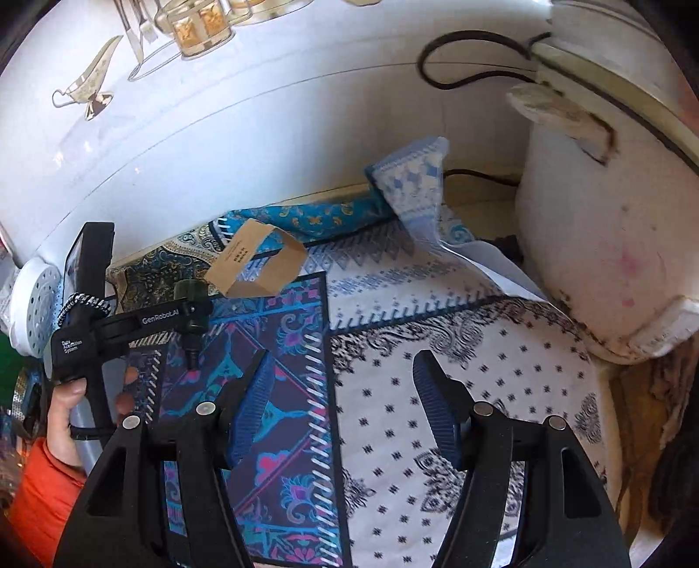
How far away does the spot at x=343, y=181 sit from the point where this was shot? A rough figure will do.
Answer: 27 centimeters
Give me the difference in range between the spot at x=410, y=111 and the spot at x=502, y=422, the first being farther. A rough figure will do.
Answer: 14 centimeters
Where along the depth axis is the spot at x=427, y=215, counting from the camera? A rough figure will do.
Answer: 14 centimeters
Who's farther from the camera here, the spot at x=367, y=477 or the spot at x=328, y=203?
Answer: The spot at x=328, y=203
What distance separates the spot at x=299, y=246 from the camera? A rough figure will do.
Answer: 28 centimeters
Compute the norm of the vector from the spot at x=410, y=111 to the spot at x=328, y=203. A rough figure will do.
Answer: 12 centimeters
